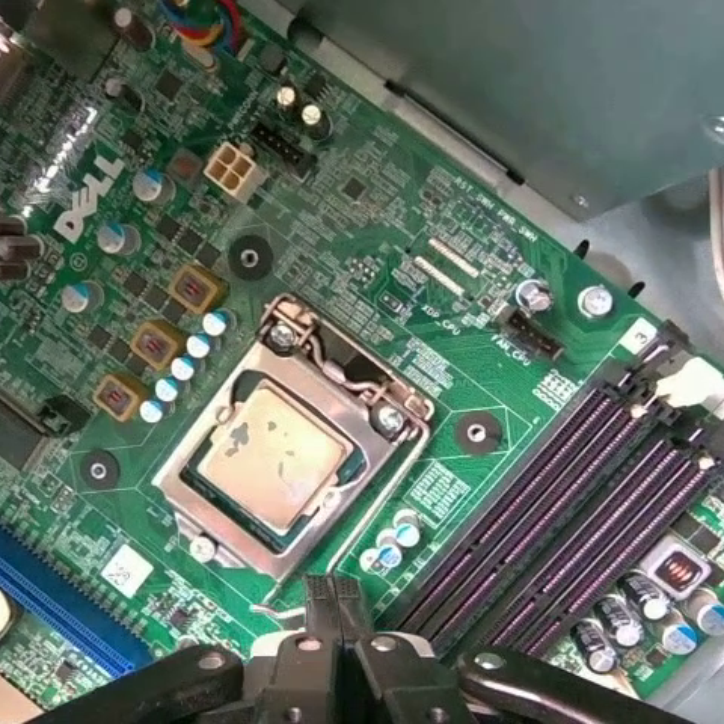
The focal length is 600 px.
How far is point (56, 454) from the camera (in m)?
0.172
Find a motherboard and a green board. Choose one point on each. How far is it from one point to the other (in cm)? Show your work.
Motherboard: at (239, 347), depth ~ 15.8 cm
Green board: at (347, 245), depth ~ 15.3 cm
Offset across the image ~ 3.8 cm
Depth offset = 15.8 - 15.3 = 0.5 cm
Distance = sqrt(offset across the image**2 + depth offset**2) = sqrt(3.8**2 + 0.5**2) = 3.8 cm
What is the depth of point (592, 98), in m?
0.095
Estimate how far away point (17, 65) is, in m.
0.156
